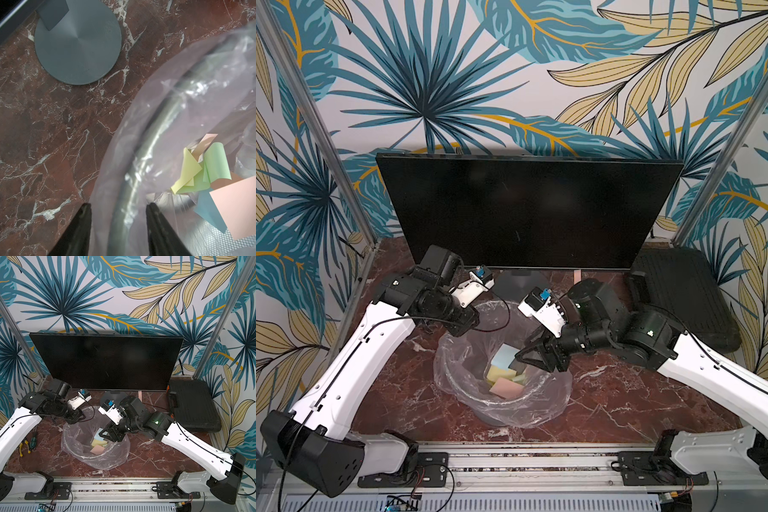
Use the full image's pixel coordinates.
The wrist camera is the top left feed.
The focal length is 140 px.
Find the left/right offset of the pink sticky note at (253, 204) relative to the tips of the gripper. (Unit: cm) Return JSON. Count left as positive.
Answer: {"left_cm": -16.2}
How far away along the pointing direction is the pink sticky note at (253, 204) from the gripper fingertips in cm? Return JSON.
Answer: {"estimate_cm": 5.2}
